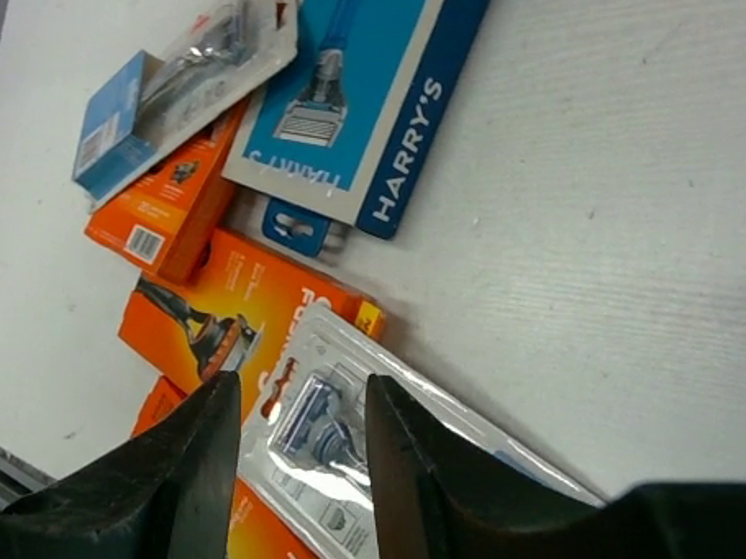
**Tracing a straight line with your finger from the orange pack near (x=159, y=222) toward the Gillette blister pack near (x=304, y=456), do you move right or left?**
Right.

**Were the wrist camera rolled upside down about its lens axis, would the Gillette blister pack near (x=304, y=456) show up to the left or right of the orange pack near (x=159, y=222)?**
Left.

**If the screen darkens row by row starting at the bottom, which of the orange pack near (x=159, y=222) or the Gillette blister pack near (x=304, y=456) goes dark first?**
The Gillette blister pack.

